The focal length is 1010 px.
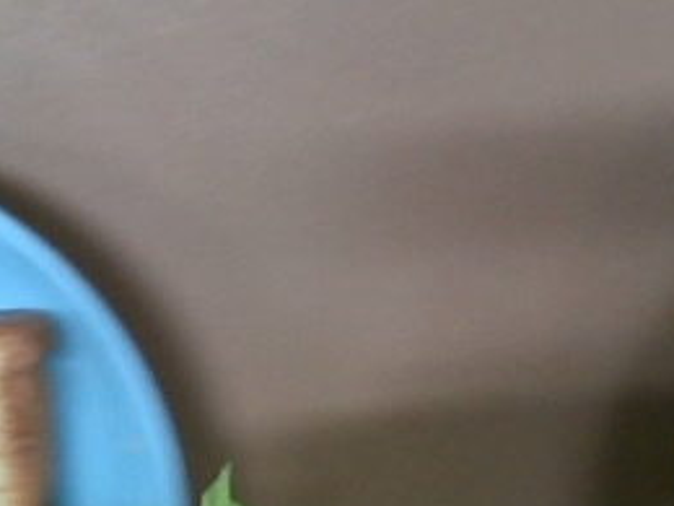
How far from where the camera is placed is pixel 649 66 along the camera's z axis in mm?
267

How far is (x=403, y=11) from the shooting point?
0.890ft

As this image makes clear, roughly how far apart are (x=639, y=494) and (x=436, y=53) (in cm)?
13.9

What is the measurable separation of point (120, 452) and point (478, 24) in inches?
6.21

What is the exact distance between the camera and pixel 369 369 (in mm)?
292

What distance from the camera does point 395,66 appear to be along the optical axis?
274 mm

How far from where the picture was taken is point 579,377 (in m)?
0.287

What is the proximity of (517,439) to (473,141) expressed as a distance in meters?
0.087

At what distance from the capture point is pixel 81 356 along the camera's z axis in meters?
0.288

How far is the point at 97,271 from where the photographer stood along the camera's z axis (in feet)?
0.968

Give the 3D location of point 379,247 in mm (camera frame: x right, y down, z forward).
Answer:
(12, -1, 285)

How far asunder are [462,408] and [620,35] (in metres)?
0.112

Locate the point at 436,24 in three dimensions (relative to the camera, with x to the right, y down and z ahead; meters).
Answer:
(0.027, -0.061, 0.271)

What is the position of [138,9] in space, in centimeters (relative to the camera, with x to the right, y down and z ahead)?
(-5.6, -6.8, 27.8)

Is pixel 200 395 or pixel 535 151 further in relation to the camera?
pixel 200 395

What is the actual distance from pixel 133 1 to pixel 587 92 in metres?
0.127

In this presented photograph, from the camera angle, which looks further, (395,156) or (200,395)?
(200,395)

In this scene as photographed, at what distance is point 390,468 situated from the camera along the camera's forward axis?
298 millimetres

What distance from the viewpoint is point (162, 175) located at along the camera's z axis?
0.943ft
